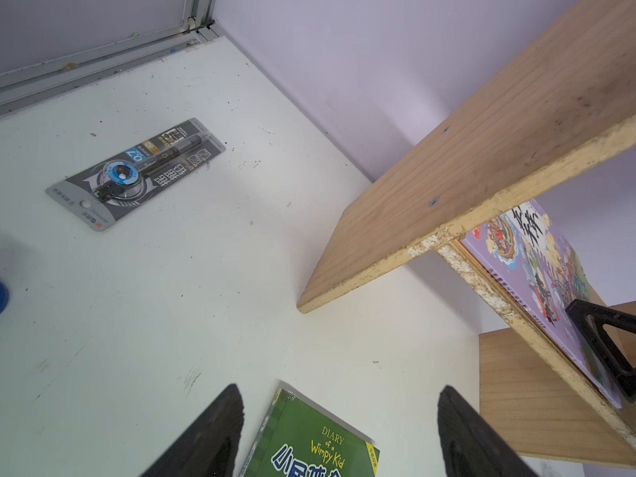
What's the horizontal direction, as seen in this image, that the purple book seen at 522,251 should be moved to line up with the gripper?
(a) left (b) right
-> a
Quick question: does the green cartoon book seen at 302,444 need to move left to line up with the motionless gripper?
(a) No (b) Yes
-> a
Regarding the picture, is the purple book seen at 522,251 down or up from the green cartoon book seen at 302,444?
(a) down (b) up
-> b
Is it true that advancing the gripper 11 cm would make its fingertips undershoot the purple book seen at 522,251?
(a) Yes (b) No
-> a
